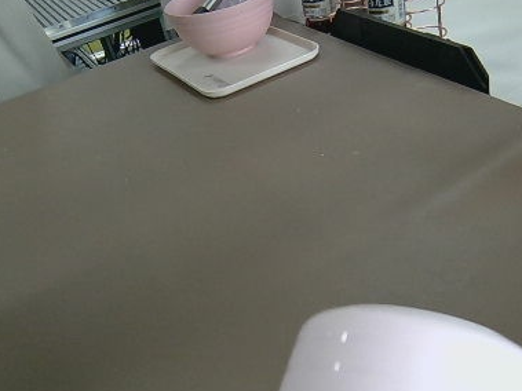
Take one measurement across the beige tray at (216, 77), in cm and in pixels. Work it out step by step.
Physical size: about 26.4 cm
Edges: (171, 74), (318, 50)
Size in the image = sqrt((318 - 171)^2 + (74 - 50)^2) = 149 px
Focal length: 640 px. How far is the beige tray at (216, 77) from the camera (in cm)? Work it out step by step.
Distance from the camera = focal length * physical size / size in the image = 640 * 26.4 / 149 = 113.4 cm
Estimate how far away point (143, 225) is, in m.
0.74
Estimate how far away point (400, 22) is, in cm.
109.4
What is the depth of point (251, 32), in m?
1.10
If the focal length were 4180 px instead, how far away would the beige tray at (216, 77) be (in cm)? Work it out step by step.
Distance from the camera = focal length * physical size / size in the image = 4180 * 26.4 / 149 = 740.6 cm
